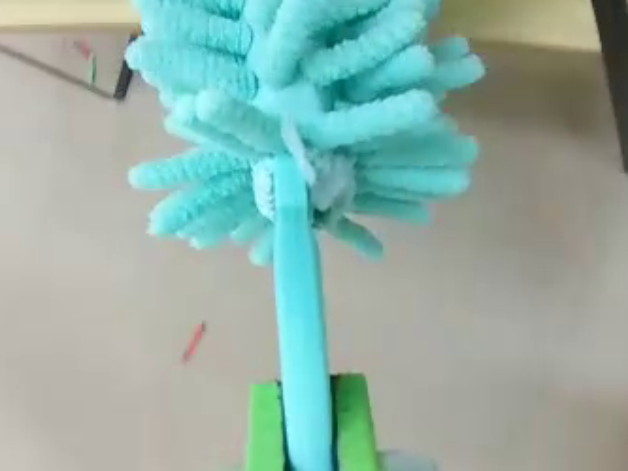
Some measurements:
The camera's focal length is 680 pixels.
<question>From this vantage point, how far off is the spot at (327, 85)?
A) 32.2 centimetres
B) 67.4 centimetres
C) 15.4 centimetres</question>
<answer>C)</answer>
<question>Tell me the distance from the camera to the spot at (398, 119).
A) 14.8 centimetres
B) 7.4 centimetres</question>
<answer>A)</answer>
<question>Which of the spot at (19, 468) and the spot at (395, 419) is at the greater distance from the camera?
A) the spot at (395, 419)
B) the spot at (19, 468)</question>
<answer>B)</answer>
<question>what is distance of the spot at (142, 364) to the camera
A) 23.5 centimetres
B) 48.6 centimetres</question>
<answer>B)</answer>
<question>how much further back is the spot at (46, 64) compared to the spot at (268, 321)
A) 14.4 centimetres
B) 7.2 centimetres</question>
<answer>A)</answer>
